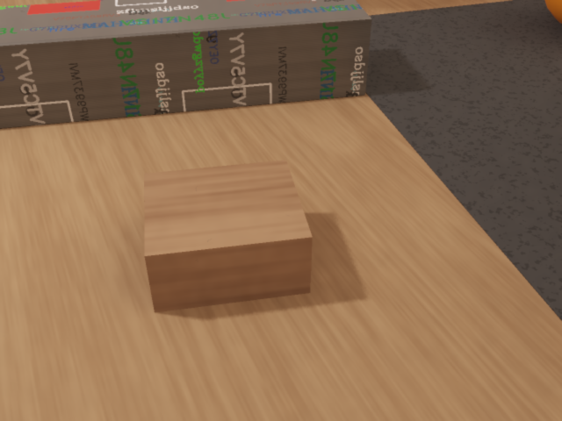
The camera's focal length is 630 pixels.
Could you work out the distance between pixel (324,38) and the block seen at (225,235)?
[A] 6.8 cm
[B] 46.3 cm
[C] 24.4 cm
[D] 12.9 cm
D
The block seen at (225,235) closer than 8 cm to the lens?
[A] No
[B] Yes
A
Tell which is farther away: pixel (468,259) or pixel (19,2).
[A] pixel (19,2)
[B] pixel (468,259)
A
Where along the depth axis is pixel (336,279), counting from the camera?
[A] 33.4 cm
[B] 99.6 cm
[C] 57.7 cm
[D] 19.3 cm
D
What's the distance from my viewpoint to pixel (451,269)?
[A] 10.7 cm
[B] 36.1 cm
[C] 19.7 cm
[D] 66.1 cm
C
I'd like the distance from the camera to pixel (324,38).
[A] 27.0 cm
[B] 38.2 cm
[C] 19.1 cm
A
If I'm looking through this camera, how far away is pixel (277,218)?
[A] 18.2 cm
[B] 33.9 cm
A
How far into the scene is pixel (350,205), counting from the camera?
[A] 22.4 cm
[B] 10.5 cm
[C] 15.4 cm
A
